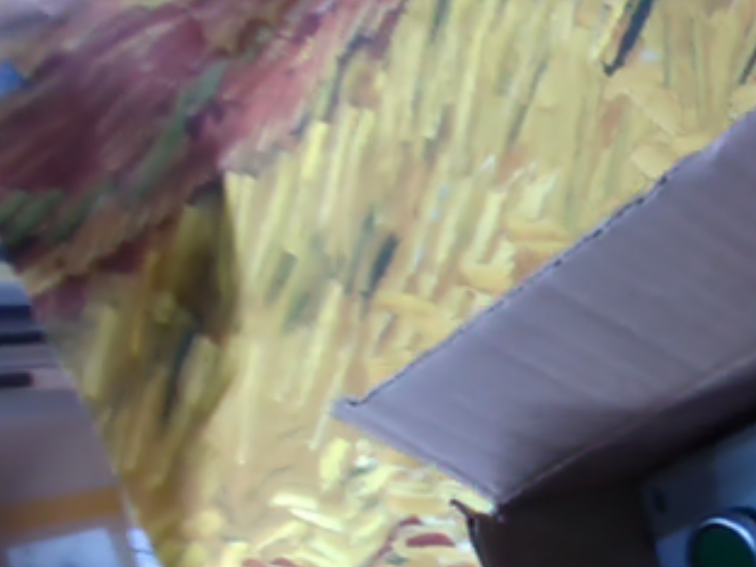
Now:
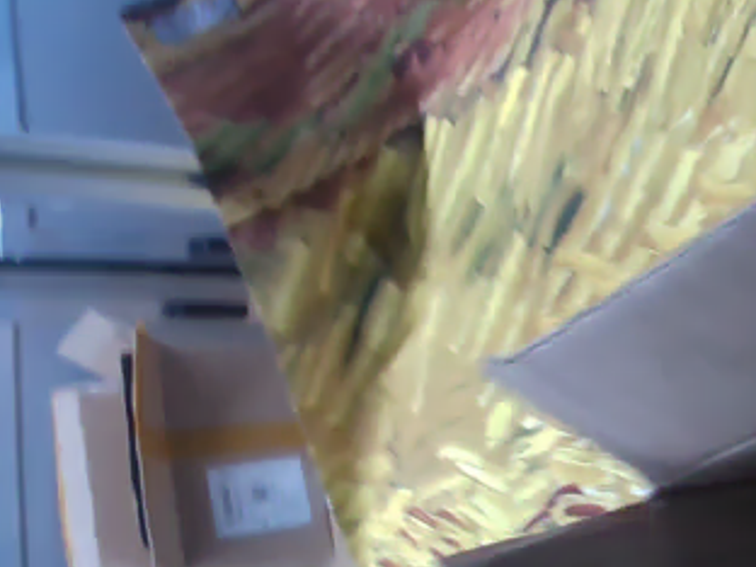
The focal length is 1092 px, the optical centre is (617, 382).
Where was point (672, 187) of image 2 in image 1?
[481, 228]
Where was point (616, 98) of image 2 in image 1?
[419, 147]
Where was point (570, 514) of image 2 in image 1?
[412, 546]
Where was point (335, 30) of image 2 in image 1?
[124, 95]
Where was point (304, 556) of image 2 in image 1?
out of view
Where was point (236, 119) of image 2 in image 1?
[30, 190]
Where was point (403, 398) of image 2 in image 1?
[228, 451]
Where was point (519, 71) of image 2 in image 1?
[319, 126]
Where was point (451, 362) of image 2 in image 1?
[276, 410]
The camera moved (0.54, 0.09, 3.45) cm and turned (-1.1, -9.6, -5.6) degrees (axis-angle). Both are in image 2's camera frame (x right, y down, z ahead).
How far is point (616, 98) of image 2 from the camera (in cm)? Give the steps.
Same point in image 1: (419, 147)
Lens distortion: small
With the camera's turn undone = (419, 147) rotated by (1.1, 9.6, 5.6) degrees = (628, 119)
Disparity in y = 119 - 98 = 21 px
Pixels from centre = 119 - 382 = -263 px
Depth = (focal length * move down - pixels from centre * move ahead) / disparity = (1092 * 0.09 - (-263) * 3.45) / 21 = (98.28 - (-907.35)) / 21 = 1005.63 / 21 = 47.9 cm
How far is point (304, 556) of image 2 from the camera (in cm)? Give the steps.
Same point in image 1: out of view, so can't triangulate
Depth by eye: about 164.4 cm
